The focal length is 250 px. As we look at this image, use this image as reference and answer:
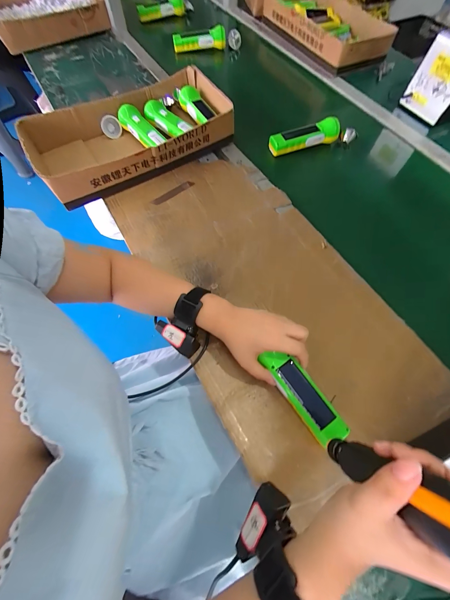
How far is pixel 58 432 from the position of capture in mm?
188

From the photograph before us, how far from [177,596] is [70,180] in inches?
25.89

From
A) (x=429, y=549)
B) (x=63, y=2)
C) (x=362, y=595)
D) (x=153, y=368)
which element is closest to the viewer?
(x=429, y=549)

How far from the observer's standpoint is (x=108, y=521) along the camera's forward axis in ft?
0.619

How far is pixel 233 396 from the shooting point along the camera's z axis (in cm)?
36.4

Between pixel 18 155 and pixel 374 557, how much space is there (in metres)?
2.055

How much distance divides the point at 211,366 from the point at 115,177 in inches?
16.26

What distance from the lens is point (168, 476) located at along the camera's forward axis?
371mm

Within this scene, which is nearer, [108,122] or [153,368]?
[153,368]

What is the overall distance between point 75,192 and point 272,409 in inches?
20.70

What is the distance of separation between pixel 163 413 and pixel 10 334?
290 millimetres

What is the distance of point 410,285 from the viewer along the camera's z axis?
81.2 centimetres

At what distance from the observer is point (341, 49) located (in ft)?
2.451

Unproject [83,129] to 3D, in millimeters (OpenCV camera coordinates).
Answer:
(-326, -393, 571)

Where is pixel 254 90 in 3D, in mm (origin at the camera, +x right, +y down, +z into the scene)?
(109, -776, 917)

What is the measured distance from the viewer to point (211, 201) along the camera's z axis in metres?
0.529

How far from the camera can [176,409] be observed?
43.3 centimetres

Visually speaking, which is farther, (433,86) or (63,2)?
(63,2)

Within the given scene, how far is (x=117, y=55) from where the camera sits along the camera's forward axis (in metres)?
0.772

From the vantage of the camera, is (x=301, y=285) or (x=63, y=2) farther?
(x=63, y=2)

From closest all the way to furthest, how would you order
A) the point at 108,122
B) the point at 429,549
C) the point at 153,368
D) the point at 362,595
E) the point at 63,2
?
1. the point at 429,549
2. the point at 362,595
3. the point at 153,368
4. the point at 108,122
5. the point at 63,2

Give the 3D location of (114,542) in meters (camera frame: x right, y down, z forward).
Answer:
(-0.083, 0.182, 0.186)

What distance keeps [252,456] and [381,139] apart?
2.997 ft
